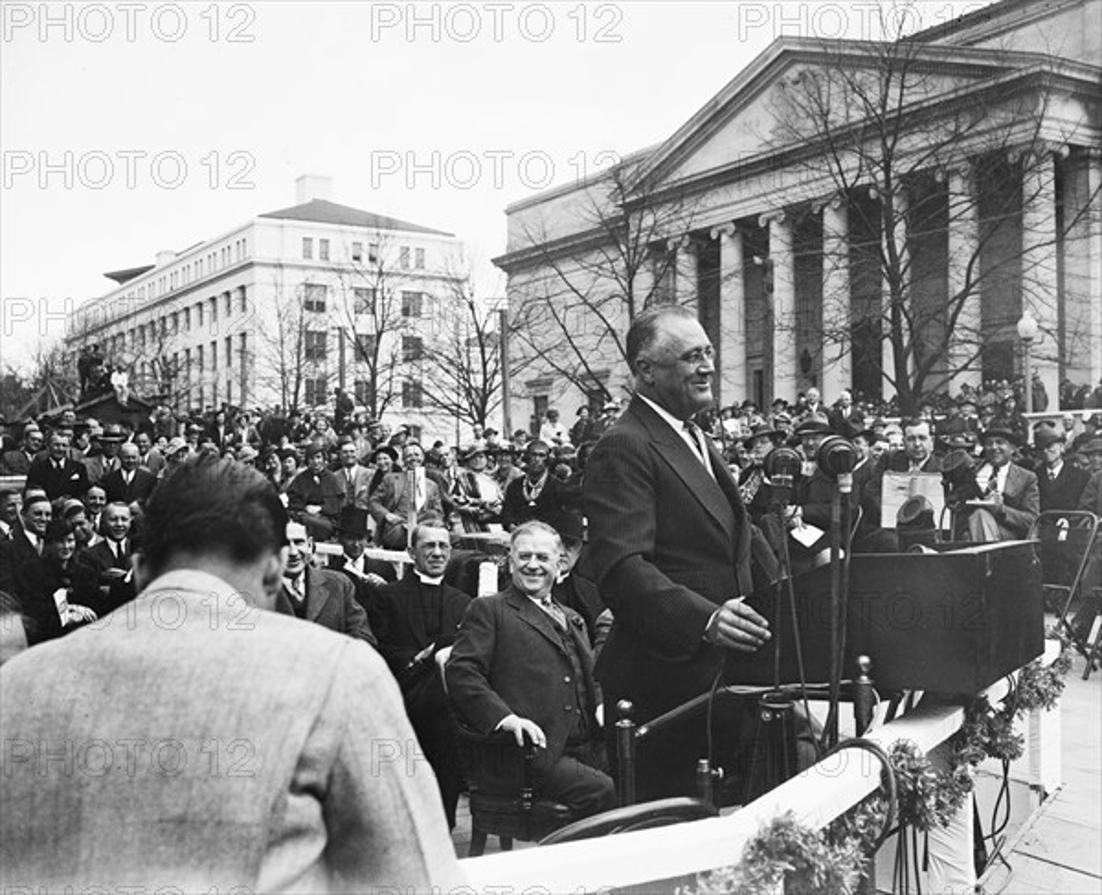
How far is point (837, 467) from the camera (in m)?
3.43
